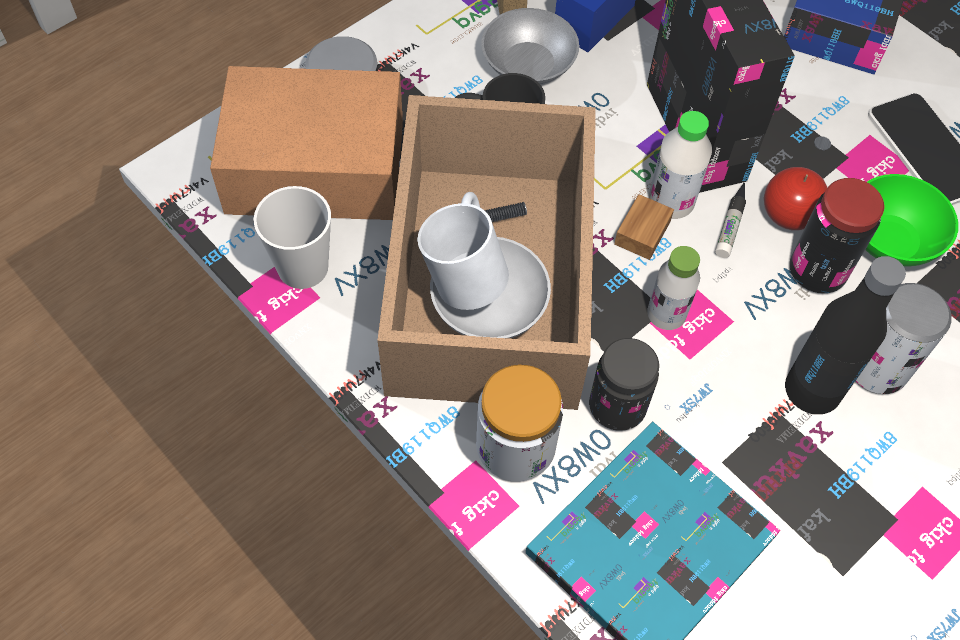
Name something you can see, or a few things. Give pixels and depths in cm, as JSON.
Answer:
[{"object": "bottle", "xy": [844, 340], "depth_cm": 104.0}, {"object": "block", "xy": [644, 226], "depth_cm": 124.3}]

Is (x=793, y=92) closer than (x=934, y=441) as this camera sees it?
No

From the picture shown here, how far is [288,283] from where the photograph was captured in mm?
1218

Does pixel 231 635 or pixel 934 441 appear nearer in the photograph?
pixel 934 441

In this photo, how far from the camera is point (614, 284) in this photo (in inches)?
48.65

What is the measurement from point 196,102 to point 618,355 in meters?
1.612

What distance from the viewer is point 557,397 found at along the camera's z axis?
41.16 inches

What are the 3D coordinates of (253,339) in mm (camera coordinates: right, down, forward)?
(-430, 37, 2140)

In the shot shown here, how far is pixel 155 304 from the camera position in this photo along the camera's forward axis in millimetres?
2173

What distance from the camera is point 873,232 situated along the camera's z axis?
1.140 meters

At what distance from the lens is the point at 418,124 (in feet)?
3.974

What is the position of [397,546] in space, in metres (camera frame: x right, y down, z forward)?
(-0.142, 0.391, 1.946)

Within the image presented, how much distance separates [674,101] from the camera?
1302 mm

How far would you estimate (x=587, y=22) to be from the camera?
4.470ft

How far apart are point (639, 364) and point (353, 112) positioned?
0.428m

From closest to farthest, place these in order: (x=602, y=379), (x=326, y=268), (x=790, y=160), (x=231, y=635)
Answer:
(x=602, y=379)
(x=326, y=268)
(x=790, y=160)
(x=231, y=635)

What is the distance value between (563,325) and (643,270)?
0.383 feet

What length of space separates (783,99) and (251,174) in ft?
2.118
